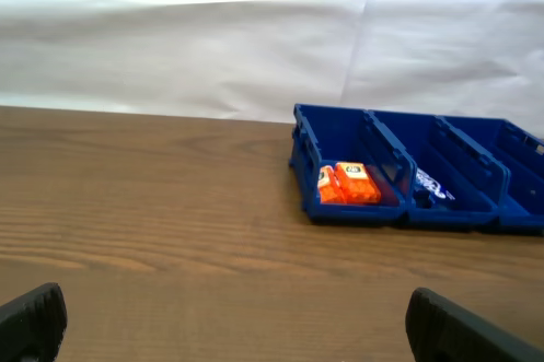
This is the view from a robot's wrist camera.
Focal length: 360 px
To grasp the blue three-compartment tray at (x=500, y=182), the jaws have to slide right.
Lining my fingers up with the orange box at (x=361, y=193) takes a sideways move of 13 centimetres right.
The axial distance from the jaws to the blue three-compartment tray is 27 centimetres.
The approach-axis offset between the TCP and the orange box at (x=361, y=193) is 28 centimetres.
